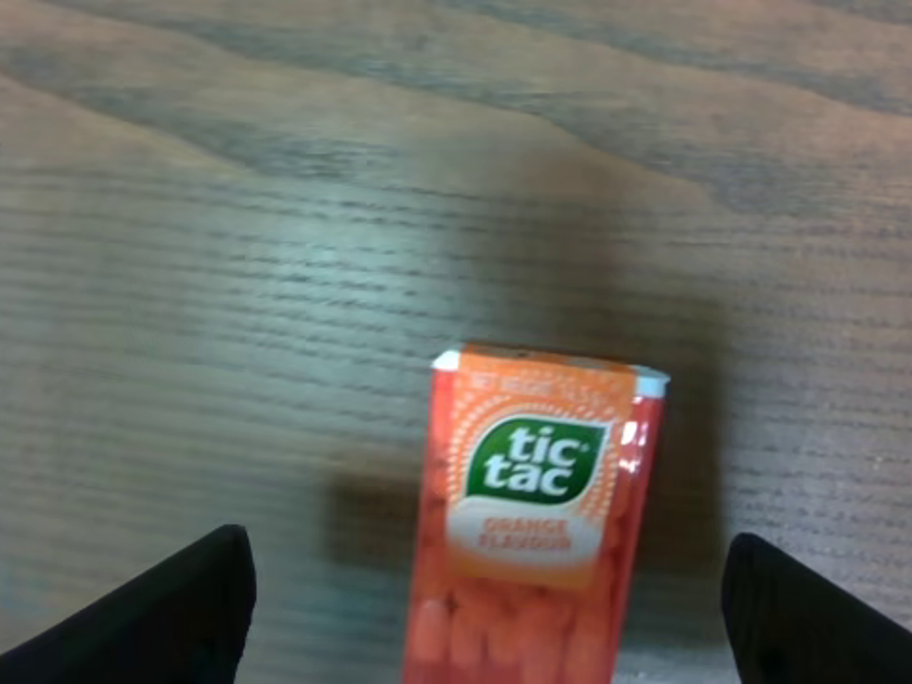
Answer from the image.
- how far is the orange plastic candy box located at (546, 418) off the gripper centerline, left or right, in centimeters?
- That's 1.0 cm right.
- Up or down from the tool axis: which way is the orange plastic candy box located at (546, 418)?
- The gripper should go up.
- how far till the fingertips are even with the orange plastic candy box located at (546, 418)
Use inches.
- Roughly 0.5 in.
